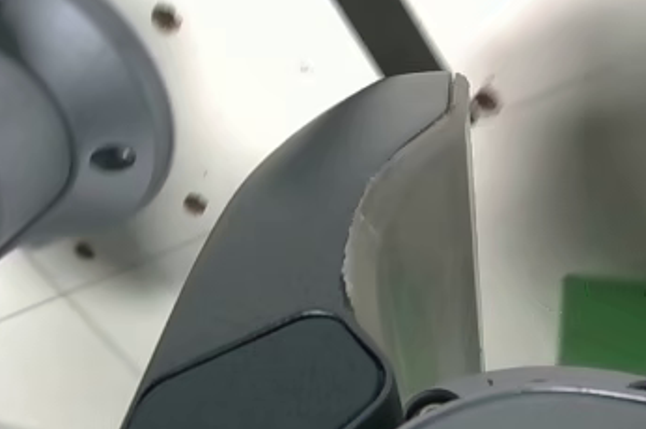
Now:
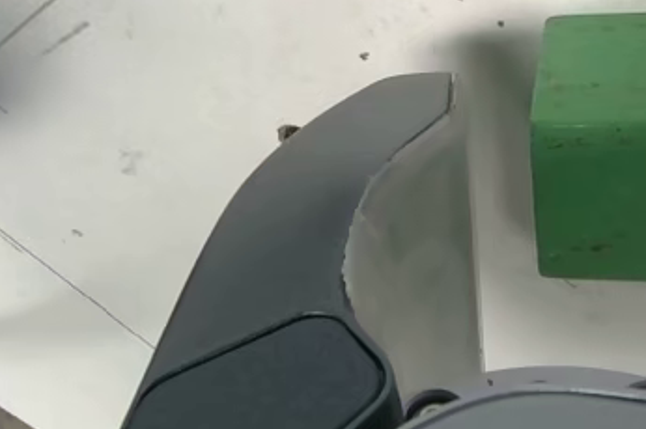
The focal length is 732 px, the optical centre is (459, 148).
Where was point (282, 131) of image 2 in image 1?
hidden
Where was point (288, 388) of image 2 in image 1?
on the gripper
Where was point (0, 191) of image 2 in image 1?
[143, 336]
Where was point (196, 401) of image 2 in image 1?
on the gripper
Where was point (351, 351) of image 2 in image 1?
on the gripper
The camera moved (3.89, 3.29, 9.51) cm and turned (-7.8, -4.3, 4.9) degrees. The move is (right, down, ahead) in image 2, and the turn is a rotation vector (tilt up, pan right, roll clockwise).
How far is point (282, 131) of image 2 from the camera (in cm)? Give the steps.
In image 1: hidden, so can't triangulate
Depth ≈ 18.9 cm
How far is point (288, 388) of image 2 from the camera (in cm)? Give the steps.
In image 1: it moves with the camera, so can't triangulate
Depth ≈ 6.7 cm
